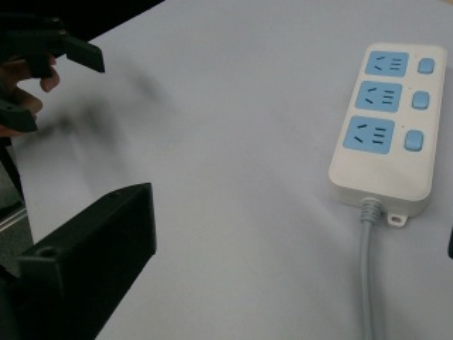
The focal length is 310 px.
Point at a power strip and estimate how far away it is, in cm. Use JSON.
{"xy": [384, 156], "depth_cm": 22.0}
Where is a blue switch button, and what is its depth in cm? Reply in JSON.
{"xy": [412, 145], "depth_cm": 21.8}
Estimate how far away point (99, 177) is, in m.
0.316
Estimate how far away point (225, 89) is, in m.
0.347
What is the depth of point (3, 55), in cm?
27.6
